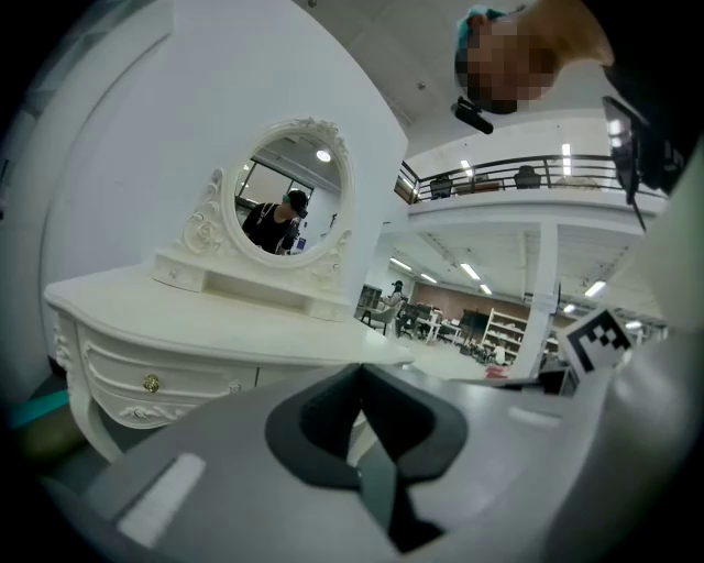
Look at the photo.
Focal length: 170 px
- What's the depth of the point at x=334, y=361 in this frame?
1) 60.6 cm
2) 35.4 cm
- 2
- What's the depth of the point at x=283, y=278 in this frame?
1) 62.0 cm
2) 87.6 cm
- 1
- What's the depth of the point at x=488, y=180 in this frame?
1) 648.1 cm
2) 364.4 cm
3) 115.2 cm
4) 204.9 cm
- 4
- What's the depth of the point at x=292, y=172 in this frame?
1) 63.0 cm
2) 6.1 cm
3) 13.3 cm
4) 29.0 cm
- 1
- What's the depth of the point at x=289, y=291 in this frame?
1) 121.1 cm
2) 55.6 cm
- 2
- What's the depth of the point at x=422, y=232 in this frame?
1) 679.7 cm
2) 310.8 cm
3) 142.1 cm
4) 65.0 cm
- 2
